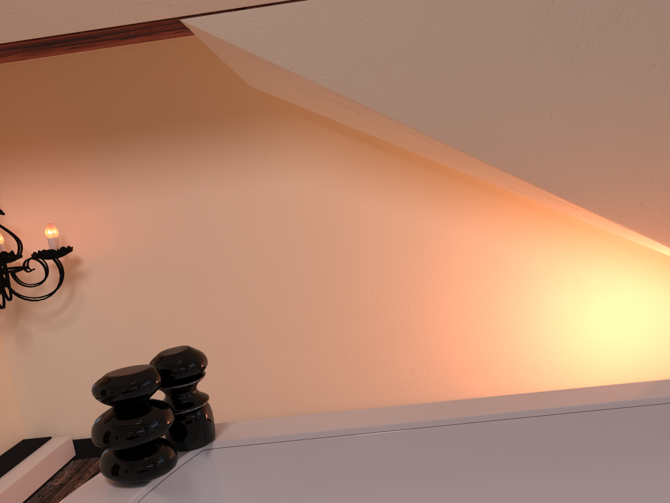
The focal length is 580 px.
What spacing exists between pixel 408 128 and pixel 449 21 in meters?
0.29

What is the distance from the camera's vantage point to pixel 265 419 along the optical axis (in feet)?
4.31

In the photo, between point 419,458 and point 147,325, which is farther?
point 147,325

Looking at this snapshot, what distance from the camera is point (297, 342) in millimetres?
2774

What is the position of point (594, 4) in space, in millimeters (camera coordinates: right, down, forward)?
(581, -605, 1299)

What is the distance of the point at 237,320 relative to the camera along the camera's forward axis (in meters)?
2.77

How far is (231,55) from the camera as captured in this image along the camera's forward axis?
1.50 metres

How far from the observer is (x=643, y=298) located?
2648 millimetres

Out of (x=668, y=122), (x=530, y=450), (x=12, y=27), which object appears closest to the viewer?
(x=530, y=450)

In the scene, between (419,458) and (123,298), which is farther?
(123,298)

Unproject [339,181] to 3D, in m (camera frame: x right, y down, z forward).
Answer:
(0.02, -0.43, 2.64)

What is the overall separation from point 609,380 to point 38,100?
2.95 m

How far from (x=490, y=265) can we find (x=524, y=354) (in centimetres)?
46

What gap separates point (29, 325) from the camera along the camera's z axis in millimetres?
2828

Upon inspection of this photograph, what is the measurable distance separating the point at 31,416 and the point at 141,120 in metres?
1.58

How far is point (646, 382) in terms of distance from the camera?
1245mm

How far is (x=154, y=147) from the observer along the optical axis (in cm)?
267

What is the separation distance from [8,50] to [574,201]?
153 centimetres

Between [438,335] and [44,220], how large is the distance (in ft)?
6.34

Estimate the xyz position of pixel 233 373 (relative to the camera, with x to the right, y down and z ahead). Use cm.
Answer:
(-49, 48, 282)

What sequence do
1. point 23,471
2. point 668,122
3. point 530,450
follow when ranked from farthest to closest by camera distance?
point 23,471 → point 668,122 → point 530,450

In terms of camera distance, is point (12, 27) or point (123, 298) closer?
point (12, 27)

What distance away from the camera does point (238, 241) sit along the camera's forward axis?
2704 millimetres
